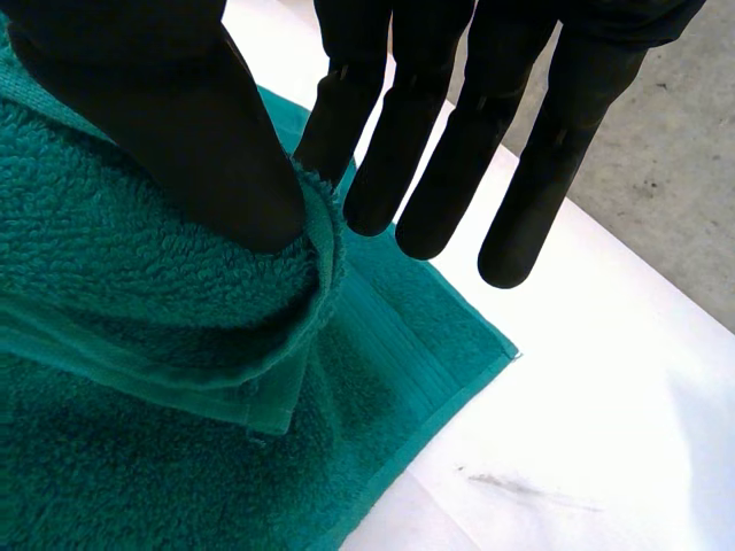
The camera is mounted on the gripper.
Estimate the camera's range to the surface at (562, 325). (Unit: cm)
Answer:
around 35.7 centimetres
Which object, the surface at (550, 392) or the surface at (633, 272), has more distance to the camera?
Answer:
the surface at (633, 272)
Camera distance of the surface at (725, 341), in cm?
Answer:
around 52.6 centimetres
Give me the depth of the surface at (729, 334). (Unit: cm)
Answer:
around 55.4 centimetres
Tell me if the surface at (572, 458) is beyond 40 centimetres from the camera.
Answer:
no
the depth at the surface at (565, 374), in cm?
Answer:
around 30.8 centimetres
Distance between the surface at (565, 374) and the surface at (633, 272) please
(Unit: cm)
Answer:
around 30.8 centimetres
